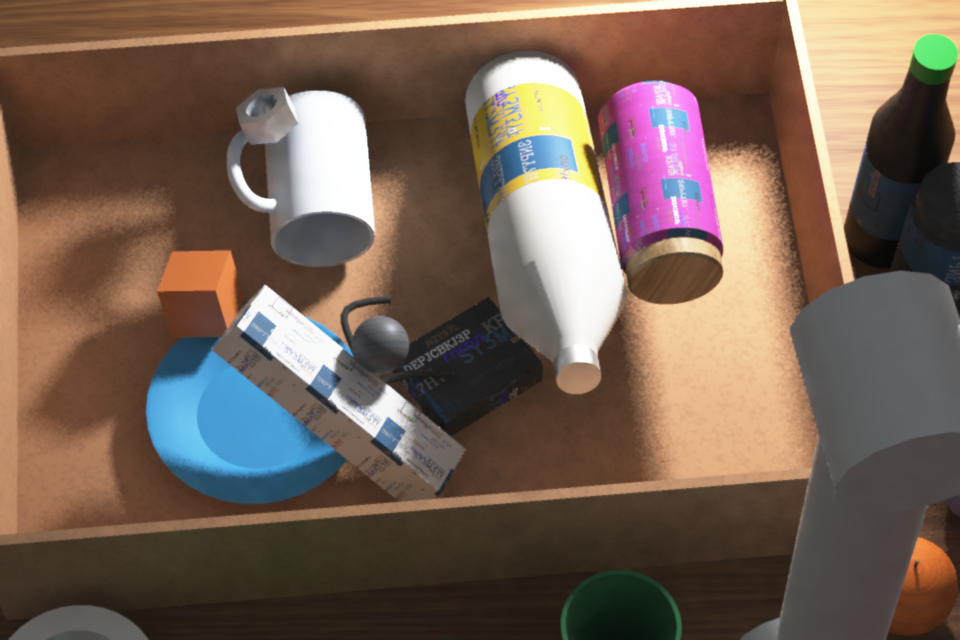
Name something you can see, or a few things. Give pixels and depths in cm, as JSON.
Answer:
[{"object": "bottle", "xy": [545, 212], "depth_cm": 162.6}, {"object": "nut", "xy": [267, 116], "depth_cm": 170.8}]

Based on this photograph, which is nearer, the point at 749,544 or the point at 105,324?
the point at 749,544

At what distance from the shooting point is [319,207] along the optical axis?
1.70 metres

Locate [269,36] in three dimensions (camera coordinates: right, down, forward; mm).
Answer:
(-154, -208, 1729)

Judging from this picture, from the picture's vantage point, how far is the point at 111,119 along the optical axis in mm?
1799

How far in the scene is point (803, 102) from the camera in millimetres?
1717

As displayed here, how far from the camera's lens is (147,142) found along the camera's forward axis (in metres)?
1.82

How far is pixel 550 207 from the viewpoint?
163.0cm

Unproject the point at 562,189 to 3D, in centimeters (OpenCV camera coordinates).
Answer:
(5.8, -9.1, 164.5)

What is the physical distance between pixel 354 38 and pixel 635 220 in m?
0.27

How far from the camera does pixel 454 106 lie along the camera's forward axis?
182.7 centimetres

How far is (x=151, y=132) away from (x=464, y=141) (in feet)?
0.79

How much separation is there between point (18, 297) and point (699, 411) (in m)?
0.51

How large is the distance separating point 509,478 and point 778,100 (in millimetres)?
375

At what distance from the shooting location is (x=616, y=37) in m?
1.77

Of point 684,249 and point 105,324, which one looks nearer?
point 684,249

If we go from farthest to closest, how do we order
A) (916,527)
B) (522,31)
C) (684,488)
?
(522,31), (684,488), (916,527)

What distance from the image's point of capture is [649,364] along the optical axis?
67.99 inches
